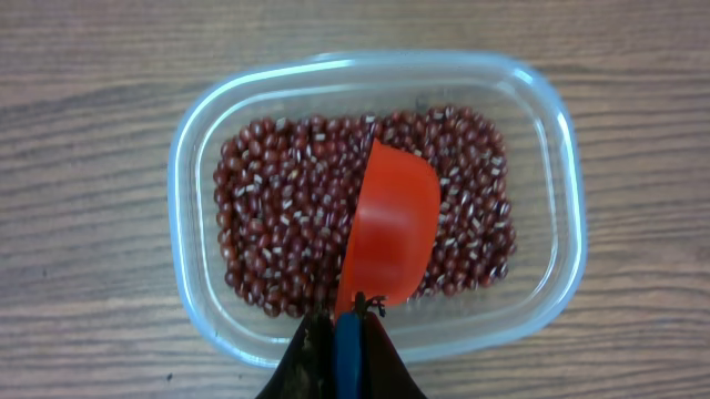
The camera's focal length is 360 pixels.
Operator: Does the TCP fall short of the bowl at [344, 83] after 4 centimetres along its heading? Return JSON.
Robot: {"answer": true}
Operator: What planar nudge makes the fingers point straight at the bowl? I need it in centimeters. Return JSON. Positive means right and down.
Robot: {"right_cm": -0.3, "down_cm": -5.3}
